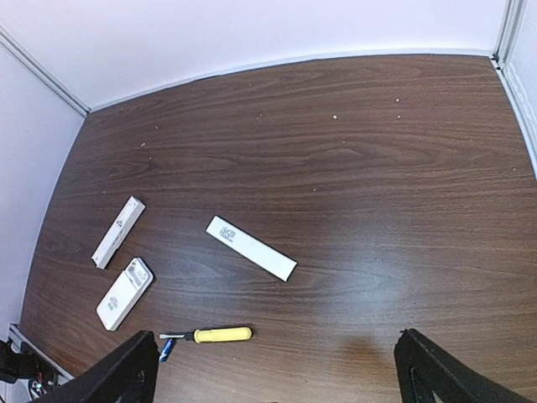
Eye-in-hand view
> Confirm or deny: the white bar at pixel [277, 264] is wider than 0.013 m.
A. No
B. Yes
B.
